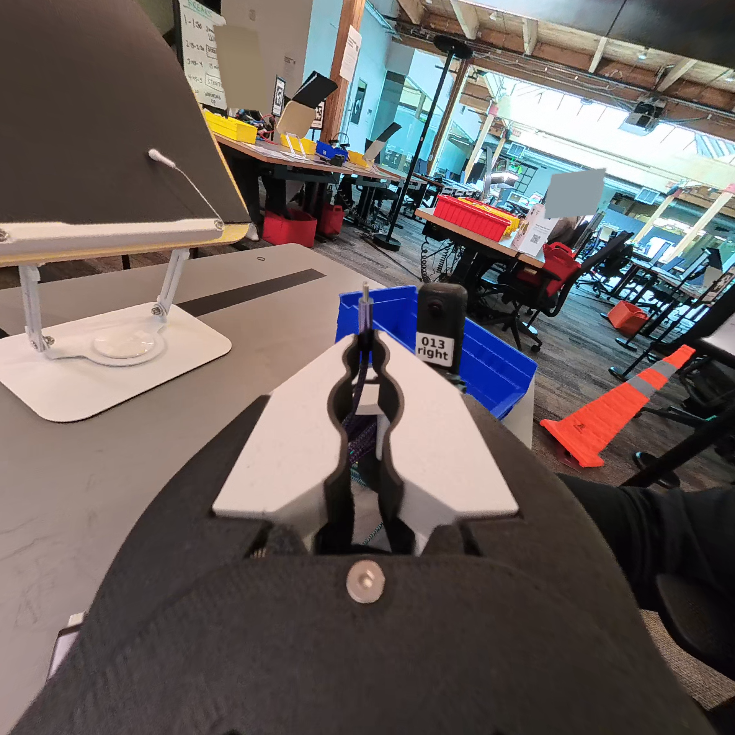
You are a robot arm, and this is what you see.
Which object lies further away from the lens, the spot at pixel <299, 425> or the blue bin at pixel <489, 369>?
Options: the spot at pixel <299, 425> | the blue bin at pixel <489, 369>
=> the blue bin at pixel <489, 369>
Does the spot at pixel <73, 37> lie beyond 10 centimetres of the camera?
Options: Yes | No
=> Yes
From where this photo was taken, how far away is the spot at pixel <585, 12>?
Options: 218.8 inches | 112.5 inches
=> 112.5 inches
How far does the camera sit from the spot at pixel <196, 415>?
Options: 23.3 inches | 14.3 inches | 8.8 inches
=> 14.3 inches
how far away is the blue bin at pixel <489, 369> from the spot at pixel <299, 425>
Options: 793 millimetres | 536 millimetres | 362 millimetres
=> 536 millimetres
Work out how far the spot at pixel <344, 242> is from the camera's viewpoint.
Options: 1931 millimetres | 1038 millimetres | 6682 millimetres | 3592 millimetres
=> 3592 millimetres
